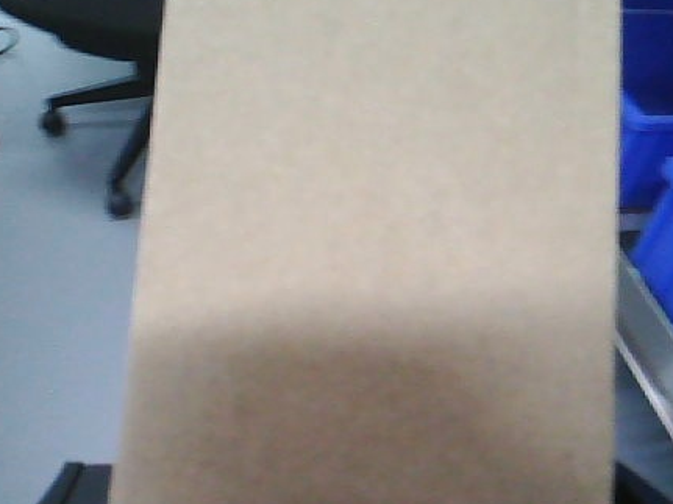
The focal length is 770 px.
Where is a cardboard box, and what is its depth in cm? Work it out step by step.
Location: (375, 328)
Edges: (133, 323), (613, 329)
Span in pixels = sqrt((613 - 133)^2 + (329 - 323)^2) = 480 px
True span: about 4.8 cm
Distance from the camera = focal length * true span / span in pixels = 770 * 4.8 / 480 = 7.7 cm
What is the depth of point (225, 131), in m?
0.082
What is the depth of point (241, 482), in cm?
7.7
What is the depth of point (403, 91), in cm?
8.3
